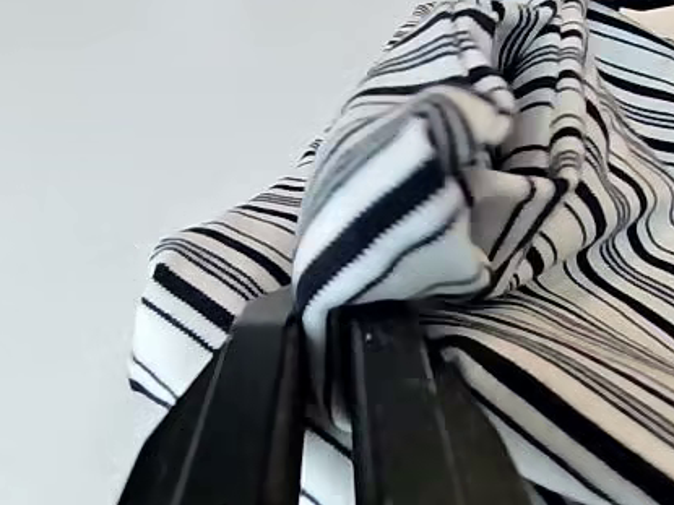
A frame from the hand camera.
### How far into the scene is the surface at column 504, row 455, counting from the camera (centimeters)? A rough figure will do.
It's roughly 6 centimetres from the lens.

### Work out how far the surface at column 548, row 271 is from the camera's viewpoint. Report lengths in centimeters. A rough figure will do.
That's 11 centimetres.

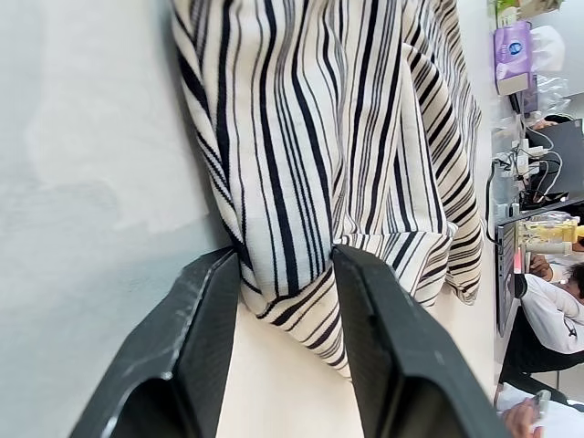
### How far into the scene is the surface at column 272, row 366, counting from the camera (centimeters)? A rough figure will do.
It's roughly 11 centimetres from the lens.

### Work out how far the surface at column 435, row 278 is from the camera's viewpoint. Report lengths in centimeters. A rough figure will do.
That's 20 centimetres.

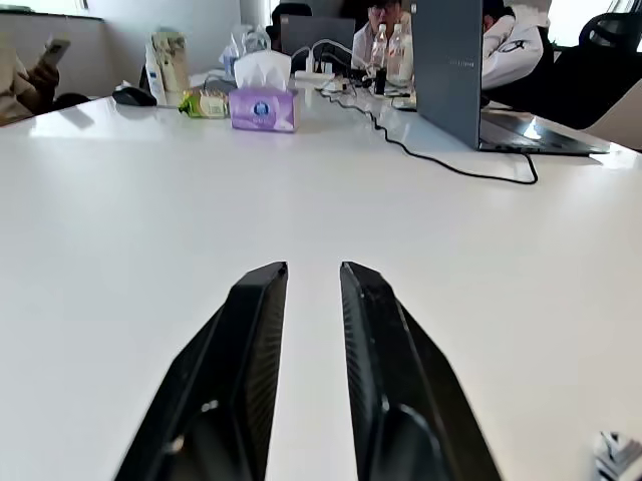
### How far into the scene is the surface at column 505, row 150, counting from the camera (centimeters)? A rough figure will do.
It's roughly 49 centimetres from the lens.

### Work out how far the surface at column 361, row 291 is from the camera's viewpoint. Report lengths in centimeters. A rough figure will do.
That's 7 centimetres.

